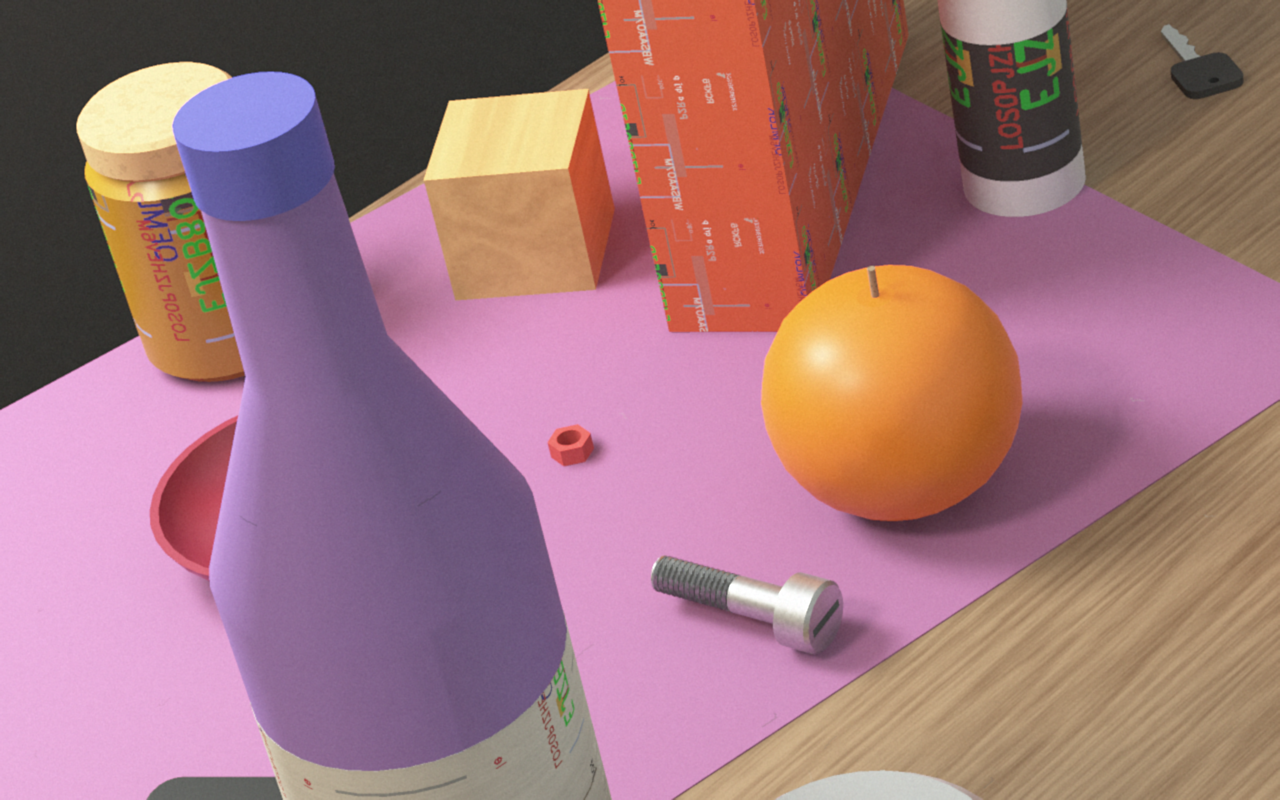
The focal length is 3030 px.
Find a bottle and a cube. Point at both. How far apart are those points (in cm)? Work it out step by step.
Bottle: at (366, 508), depth: about 65.1 cm
Cube: at (520, 195), depth: about 106.5 cm
Difference across the image: about 9.7 cm
Depth difference = 106.5 - 65.1 = 41.4 cm
Distance = sqrt(difference across the image^2 + depth difference^2) = sqrt(9.7^2 + 41.4^2) = 42.5 cm
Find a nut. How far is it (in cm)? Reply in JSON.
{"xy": [570, 445], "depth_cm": 100.3}
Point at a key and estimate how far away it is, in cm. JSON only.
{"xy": [1201, 69], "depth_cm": 112.6}
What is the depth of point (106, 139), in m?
1.028
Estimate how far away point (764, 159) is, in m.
1.001
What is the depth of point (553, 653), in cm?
69.3
